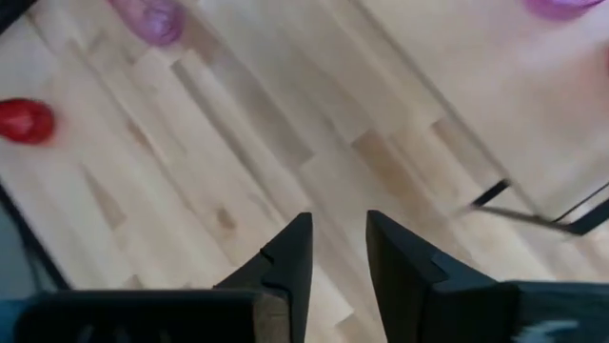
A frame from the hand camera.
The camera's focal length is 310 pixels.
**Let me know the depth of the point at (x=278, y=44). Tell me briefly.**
Approximately 42.0 centimeters.

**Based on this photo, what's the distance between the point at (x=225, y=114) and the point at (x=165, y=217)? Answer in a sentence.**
That's roughly 17.0 centimeters.

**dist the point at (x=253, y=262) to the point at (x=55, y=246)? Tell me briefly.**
About 54.4 centimeters.

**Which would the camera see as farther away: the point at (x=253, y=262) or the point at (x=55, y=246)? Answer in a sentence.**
The point at (x=55, y=246) is the more distant one.

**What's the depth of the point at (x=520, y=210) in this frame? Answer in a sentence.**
The point at (x=520, y=210) sits about 37.9 centimeters away.

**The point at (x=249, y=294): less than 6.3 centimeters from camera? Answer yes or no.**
yes

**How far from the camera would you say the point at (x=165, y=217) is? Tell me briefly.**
Approximately 43.6 centimeters.

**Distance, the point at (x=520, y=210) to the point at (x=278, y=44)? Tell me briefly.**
Straight line: 37.9 centimeters.

